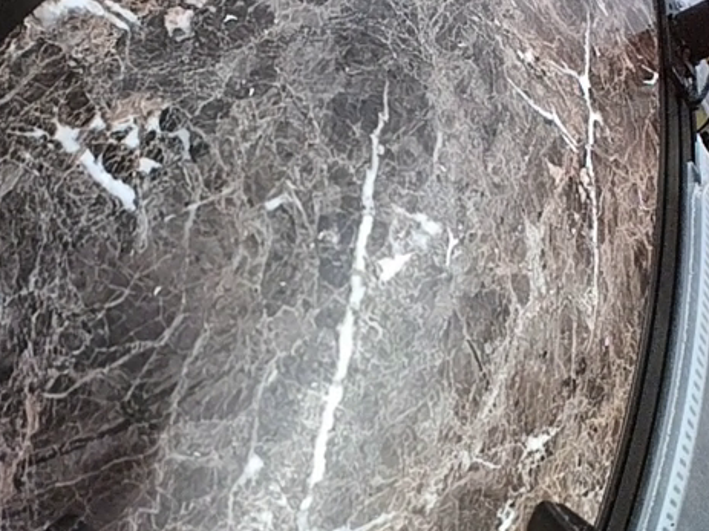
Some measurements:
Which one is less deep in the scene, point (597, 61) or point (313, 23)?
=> Point (313, 23).
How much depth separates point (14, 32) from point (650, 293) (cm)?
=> About 19.7 cm.
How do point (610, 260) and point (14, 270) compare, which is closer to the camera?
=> Point (14, 270).
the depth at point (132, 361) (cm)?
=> About 15.3 cm.
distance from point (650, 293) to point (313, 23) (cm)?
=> About 29.3 cm.
